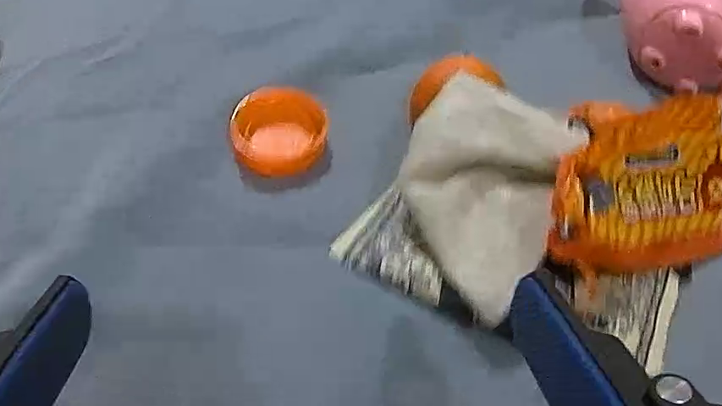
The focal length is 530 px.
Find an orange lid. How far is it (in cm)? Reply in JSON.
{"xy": [277, 121], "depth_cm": 23.1}
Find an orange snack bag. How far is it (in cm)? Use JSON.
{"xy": [680, 182], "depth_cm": 16.3}
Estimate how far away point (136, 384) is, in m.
0.146
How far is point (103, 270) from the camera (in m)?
0.180
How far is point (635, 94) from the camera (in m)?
0.241
